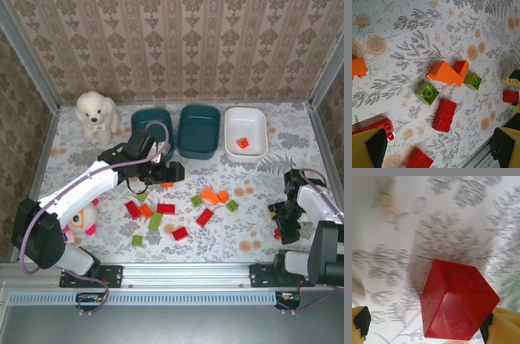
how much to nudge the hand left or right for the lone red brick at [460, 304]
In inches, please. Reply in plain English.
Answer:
Probably 0.7 inches right.
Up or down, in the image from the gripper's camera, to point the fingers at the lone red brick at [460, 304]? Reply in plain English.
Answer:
Up, toward the lone red brick at [460, 304].
